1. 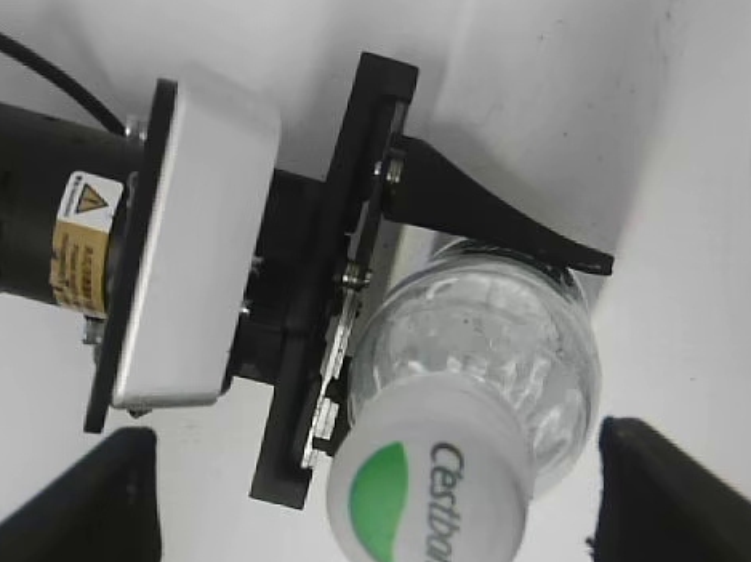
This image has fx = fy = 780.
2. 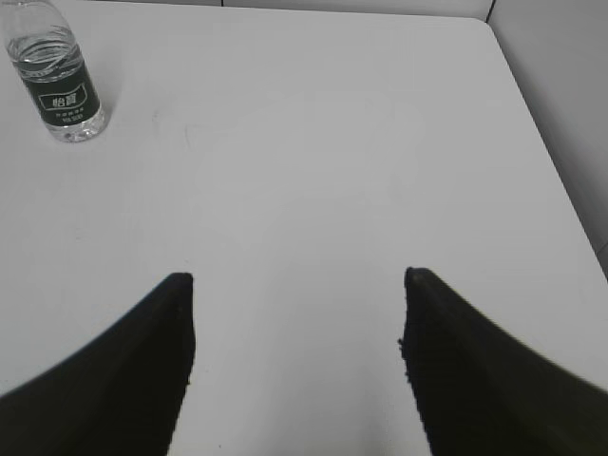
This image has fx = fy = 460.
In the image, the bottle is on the left.
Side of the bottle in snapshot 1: right.
